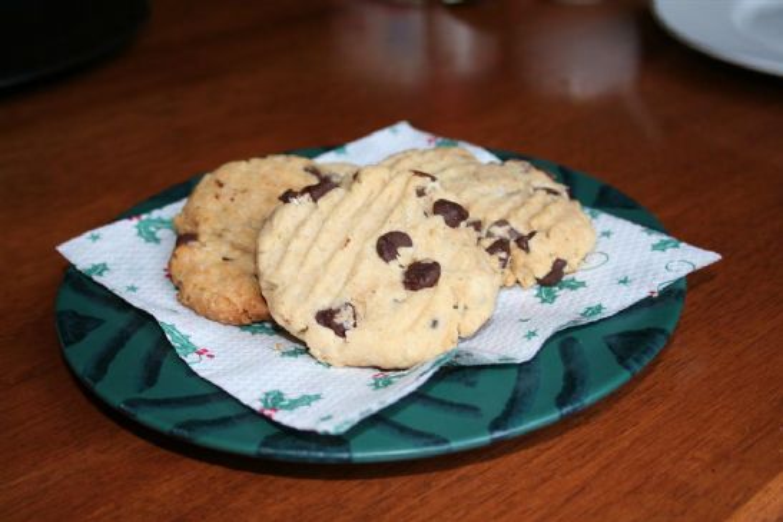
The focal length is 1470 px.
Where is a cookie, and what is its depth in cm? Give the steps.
Pixel: (375, 273)
Edges: (258, 253), (495, 293)
Span in pixels = √((495 - 258)² + (293 - 253)²) = 240 px
Physical span ≈ 6.5 cm
Depth = focal length × physical span / span in pixels = 1470 × 6.5 / 240 = 39.8 cm
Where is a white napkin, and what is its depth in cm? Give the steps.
Pixel: (372, 391)
Edges: (75, 265), (716, 259)
Span in pixels = √((716 - 75)² + (265 - 259)²) = 641 px
Physical span ≈ 17.9 cm
Depth = focal length × physical span / span in pixels = 1470 × 17.9 / 641 = 41.0 cm
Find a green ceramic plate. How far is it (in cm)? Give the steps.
Pixel: (400, 426)
Edges: (82, 379), (666, 341)
Span in pixels = √((666 - 82)² + (379 - 341)²) = 585 px
Physical span ≈ 15.2 cm
Depth = focal length × physical span / span in pixels = 1470 × 15.2 / 585 = 38.2 cm
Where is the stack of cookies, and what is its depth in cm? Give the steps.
Pixel: (372, 248)
Edges: (172, 259), (593, 236)
Span in pixels = √((593 - 172)² + (259 - 236)²) = 422 px
Physical span ≈ 11.7 cm
Depth = focal length × physical span / span in pixels = 1470 × 11.7 / 422 = 40.8 cm
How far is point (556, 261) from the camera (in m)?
0.42
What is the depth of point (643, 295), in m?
0.41
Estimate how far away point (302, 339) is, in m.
0.40
